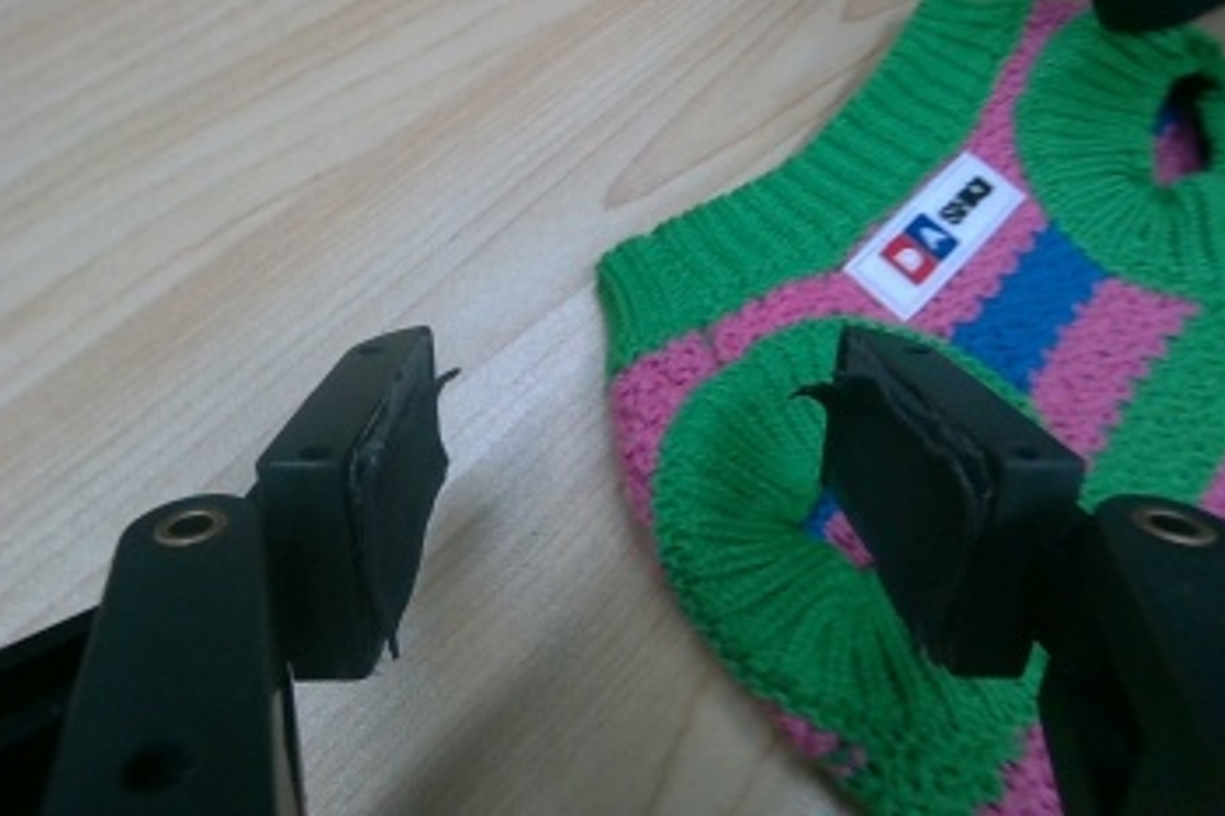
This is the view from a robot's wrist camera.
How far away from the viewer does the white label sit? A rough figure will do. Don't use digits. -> five inches
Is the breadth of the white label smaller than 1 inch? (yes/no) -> yes
